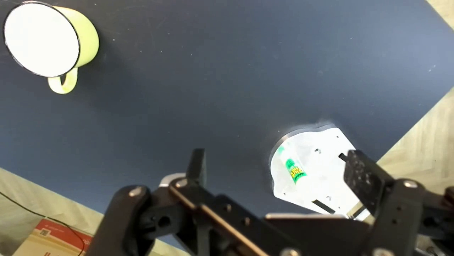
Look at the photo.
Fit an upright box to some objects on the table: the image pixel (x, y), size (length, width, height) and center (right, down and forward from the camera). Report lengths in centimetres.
- yellow enamel mug: [52, 42]; [10.6, 9.7, 8.8]; [-24.2, -12.6, 38.9] cm

